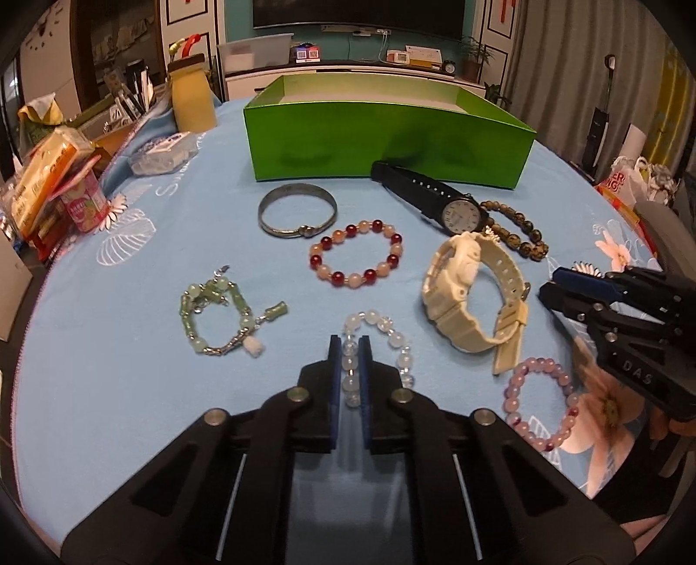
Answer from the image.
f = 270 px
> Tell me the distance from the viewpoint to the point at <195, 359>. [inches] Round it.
Looks like 5 in.
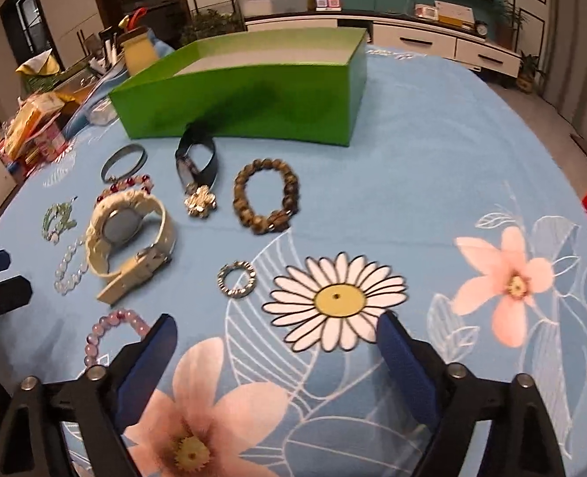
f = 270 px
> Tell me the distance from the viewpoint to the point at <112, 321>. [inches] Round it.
Looks like 5 in.
